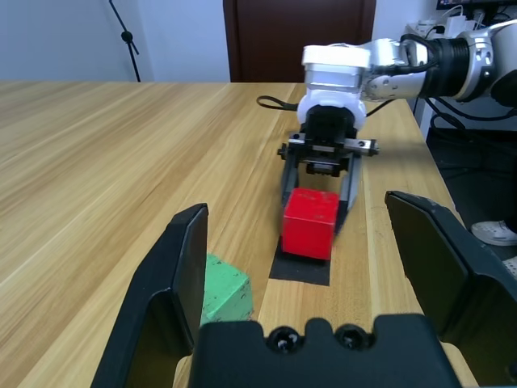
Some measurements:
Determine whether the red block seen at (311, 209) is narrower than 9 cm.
Yes

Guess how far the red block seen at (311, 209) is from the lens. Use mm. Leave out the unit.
256

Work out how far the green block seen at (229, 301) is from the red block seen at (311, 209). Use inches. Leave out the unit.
4

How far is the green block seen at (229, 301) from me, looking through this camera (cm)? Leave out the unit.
20

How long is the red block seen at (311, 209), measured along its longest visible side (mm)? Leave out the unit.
56

